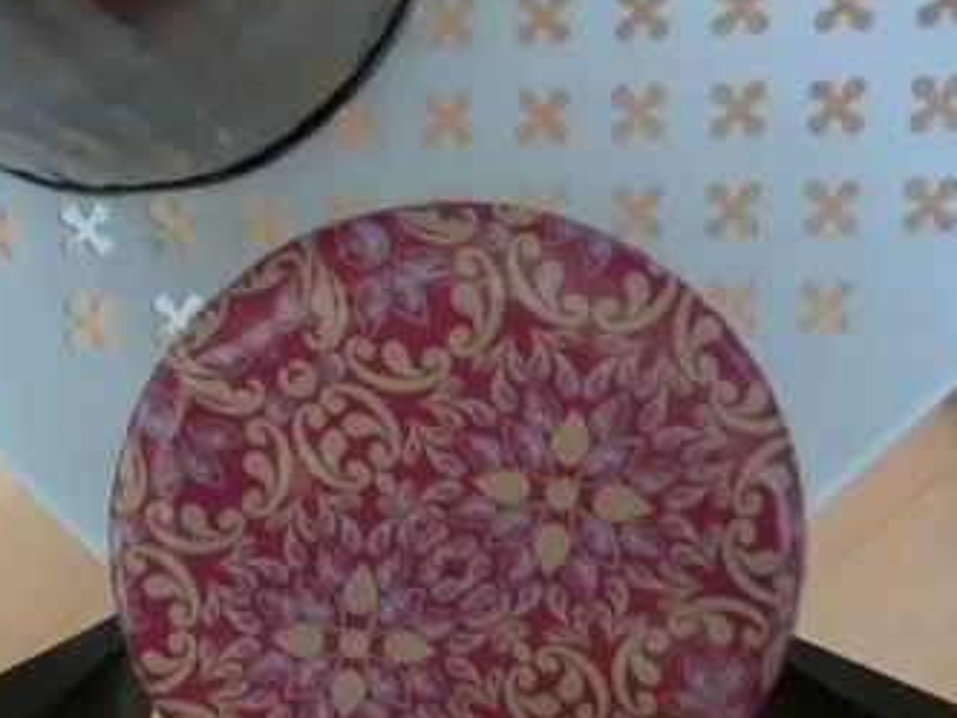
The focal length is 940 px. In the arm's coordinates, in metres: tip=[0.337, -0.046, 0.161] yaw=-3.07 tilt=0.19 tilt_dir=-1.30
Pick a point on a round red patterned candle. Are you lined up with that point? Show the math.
Round red patterned candle: pixel (456, 537)
Spot straight below the gripper: (429, 656)
Error right in the image ~ 0.001 m
Error up in the image ~ 0.019 m
Image right, in the arm's axes = (cos(yaw), sin(yaw)) = (cos(-3.07), sin(-3.07)) = (-0.997, -0.072)
Image up, in the arm's axes = (-sin(yaw), cos(yaw)) = (0.072, -0.997)
Move = error right * image right + error up * image up = 0.001 * (-0.997, -0.072) + 0.019 * (0.072, -0.997) = (0.000, -0.019) m
New position = tip + move = (0.337, -0.046) + (0.000, -0.019) = (0.337, -0.065) m
Distance to move = sqrt(0.000**2 + (-0.019)**2) = 0.019 m
Lined up (within 0.02 m)? 0.019 < 0.02, so yes
